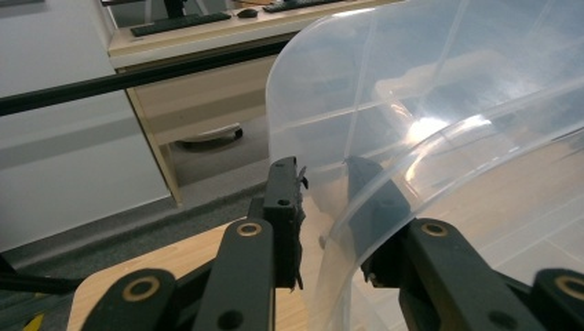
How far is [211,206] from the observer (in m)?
1.409

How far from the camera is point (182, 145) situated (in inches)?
75.07

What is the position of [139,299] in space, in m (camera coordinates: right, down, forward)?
(-0.027, 0.024, 0.053)

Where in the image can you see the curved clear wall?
[426,104]

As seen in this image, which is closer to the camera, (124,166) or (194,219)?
(124,166)

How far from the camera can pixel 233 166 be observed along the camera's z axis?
166.5 centimetres

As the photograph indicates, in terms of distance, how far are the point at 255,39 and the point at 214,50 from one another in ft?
0.575

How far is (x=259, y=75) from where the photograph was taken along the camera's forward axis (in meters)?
1.325

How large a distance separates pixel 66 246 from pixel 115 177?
0.374 metres

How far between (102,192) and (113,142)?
235 millimetres

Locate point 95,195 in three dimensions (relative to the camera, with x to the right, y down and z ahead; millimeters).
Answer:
(-820, 129, 1241)

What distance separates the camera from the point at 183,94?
4.042ft

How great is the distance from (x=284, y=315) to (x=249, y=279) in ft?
1.008

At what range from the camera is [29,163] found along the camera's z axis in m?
1.088

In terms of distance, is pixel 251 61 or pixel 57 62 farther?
pixel 251 61

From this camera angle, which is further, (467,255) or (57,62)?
(57,62)

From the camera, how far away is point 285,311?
33.1 centimetres

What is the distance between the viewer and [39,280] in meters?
1.016
